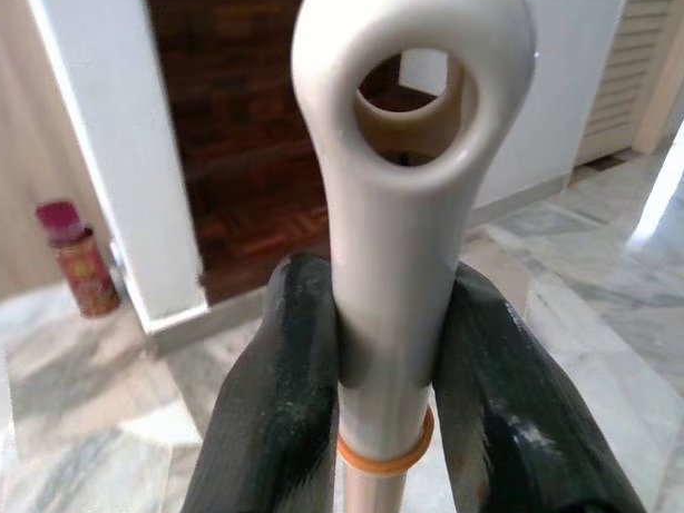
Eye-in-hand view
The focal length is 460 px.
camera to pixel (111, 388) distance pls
97.4 centimetres.
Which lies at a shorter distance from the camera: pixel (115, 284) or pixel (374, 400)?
Pixel (374, 400).
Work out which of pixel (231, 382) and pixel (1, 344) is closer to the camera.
Pixel (231, 382).
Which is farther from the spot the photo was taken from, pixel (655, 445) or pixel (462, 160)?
Pixel (655, 445).
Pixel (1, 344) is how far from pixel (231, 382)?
129.4 centimetres.
